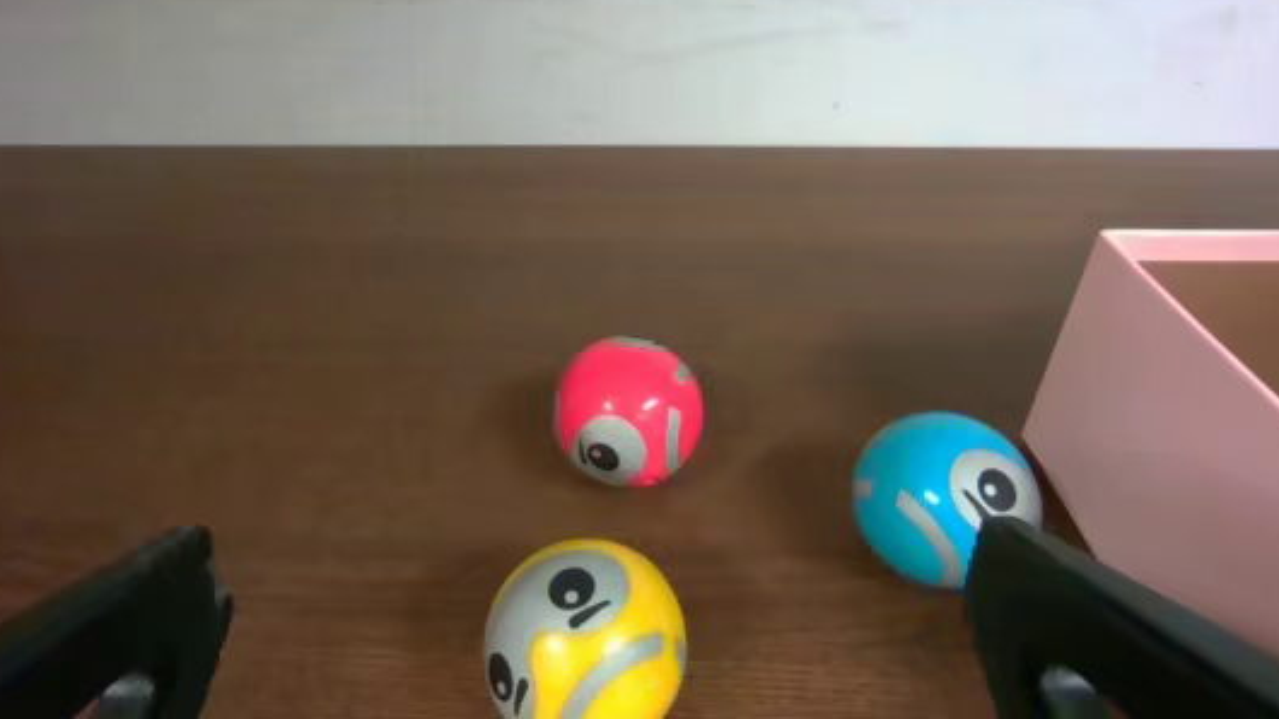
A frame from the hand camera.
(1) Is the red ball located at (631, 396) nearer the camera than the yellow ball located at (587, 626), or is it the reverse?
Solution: yellow ball
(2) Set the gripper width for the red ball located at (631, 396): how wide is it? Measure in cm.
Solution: 5.5
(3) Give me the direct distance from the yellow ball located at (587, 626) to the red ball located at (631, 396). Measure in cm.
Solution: 10.1
